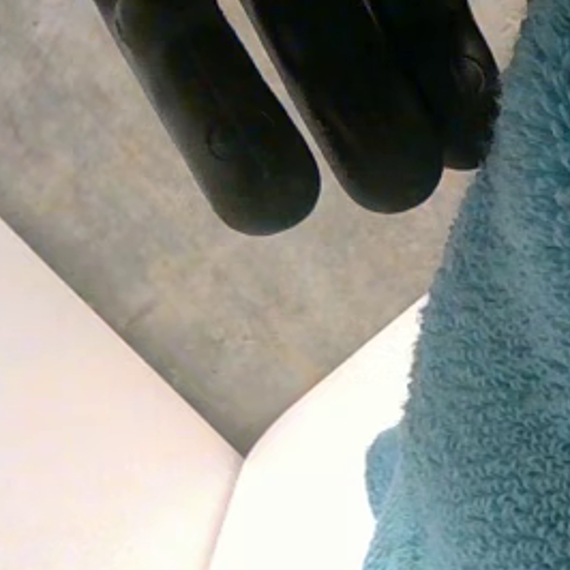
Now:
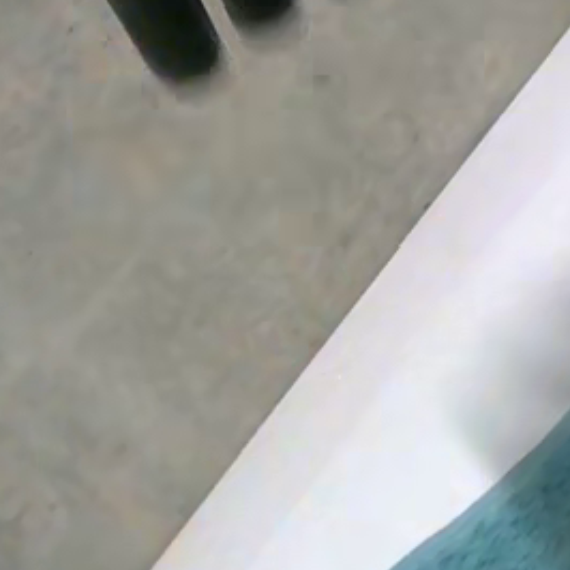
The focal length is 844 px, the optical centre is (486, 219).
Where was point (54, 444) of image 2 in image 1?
[256, 295]
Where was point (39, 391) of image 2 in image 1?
[254, 256]
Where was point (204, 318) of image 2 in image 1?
[375, 231]
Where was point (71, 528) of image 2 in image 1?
[255, 355]
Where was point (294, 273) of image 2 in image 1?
[445, 213]
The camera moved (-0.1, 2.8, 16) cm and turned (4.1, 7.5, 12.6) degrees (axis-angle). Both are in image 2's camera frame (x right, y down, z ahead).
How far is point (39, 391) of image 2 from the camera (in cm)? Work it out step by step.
Same point in image 1: (254, 256)
Lens distortion: small
Corrected for the turn = (254, 256) rotated by (-4.1, -7.5, -12.6) degrees = (150, 385)
Disparity in x = 150 - 39 = 111 px
Pixels from centre = 150 - 486 = -336 px
Depth = (focal length * move right - pixels from centre * move ahead) / disparity = (844 * (-0.1) - (-336) * 16) / 111 = (-84.4 - (-5376)) / 111 = 5291.6 / 111 = 47.7 cm
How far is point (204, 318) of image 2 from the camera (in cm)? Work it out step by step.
Same point in image 1: (375, 231)
Lens distortion: small
Corrected for the turn = (375, 231) rotated by (-4.1, -7.5, -12.6) degrees = (272, 329)
Disparity in x = 272 - 204 = 68 px
Pixels from centre = 272 - 486 = -214 px
Depth = (focal length * move right - pixels from centre * move ahead) / disparity = (844 * (-0.1) - (-214) * 16) / 68 = (-84.4 - (-3424)) / 68 = 3339.6 / 68 = 49.1 cm
